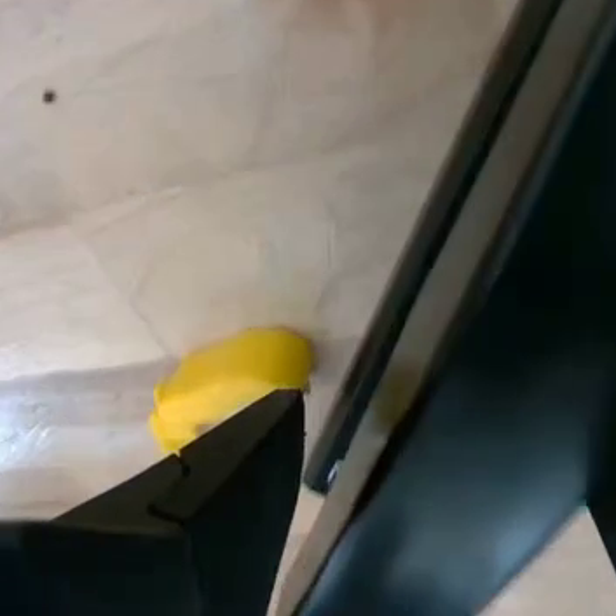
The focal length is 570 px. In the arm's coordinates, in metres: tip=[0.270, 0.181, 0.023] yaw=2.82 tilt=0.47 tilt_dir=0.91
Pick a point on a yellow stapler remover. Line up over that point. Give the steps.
Yellow stapler remover: at (229, 384)
Spot straight below the gripper: (433, 404)
Gap right in the picture ~ -0.047 m
Gap up in the picture ~ -0.015 m (measured in the arm's xy plane; from this camera angle, the point appears above the landing spot)
Picture right, in the arm's axes = (cos(yaw), sin(yaw)) = (cos(2.82), sin(2.82)) = (-0.949, 0.316)
Picture up, in the arm's axes = (-sin(yaw), cos(yaw)) = (-0.316, -0.949)
Move = gap right * picture right + gap up * picture up = -0.047 * (-0.949, 0.316) + (-0.015) * (-0.316, -0.949) = (0.049, -0.001) m
New position = tip + move = (0.270, 0.181) + (0.049, -0.001) = (0.319, 0.180) m
Length of the move = sqrt(0.049**2 + (-0.001)**2) = 0.049 m
Lined up already (within 0.02 m)? 0.049 >= 0.02, so no
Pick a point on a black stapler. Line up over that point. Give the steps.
Black stapler: at (587, 252)
Spot straight below the gripper: (433, 404)
Gap right in the picture ~ 0.014 m
Gap up in the picture ~ 0.054 m
Picture right, in the arm's axes = (cos(yaw), sin(yaw)) = (cos(2.82), sin(2.82)) = (-0.949, 0.316)
Picture up, in the arm's axes = (-sin(yaw), cos(yaw)) = (-0.316, -0.949)
Move = gap right * picture right + gap up * picture up = 0.014 * (-0.949, 0.316) + 0.054 * (-0.316, -0.949) = (-0.030, -0.047) m
New position = tip + move = (0.270, 0.181) + (-0.030, -0.047) = (0.240, 0.134) m
Length of the move = sqrt((-0.030)**2 + (-0.047)**2) = 0.056 m
Lined up already (within 0.02 m)? 0.056 >= 0.02, so no
